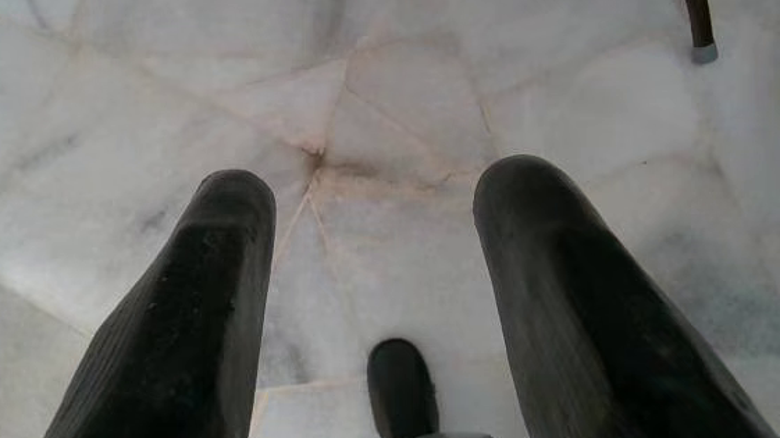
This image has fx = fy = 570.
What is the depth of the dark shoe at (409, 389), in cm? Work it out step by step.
Real span ≈ 7.0 cm
Edge pixels: (371, 402), (431, 382)
Span in pixels = √((431 - 371)² + (402 - 382)²) = 63 px
Distance from the camera = focal length × real span / span in pixels = 570 × 7.0 / 63 = 63.3 cm
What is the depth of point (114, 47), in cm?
74.8
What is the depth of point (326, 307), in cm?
65.8
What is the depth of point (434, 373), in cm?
64.1
